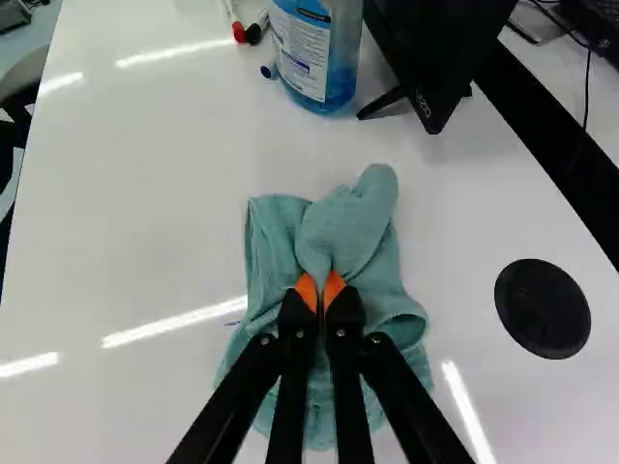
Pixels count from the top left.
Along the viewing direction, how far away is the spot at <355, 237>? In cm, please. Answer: 17.8 centimeters.
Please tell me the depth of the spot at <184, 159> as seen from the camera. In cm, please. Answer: 26.2 centimeters.
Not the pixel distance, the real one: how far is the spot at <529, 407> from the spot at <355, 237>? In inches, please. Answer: 7.6 inches.
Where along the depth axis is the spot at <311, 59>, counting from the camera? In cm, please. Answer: 22.9 centimeters.
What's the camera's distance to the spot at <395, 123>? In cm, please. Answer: 28.3 centimeters.
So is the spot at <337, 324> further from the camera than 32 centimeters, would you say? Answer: No.
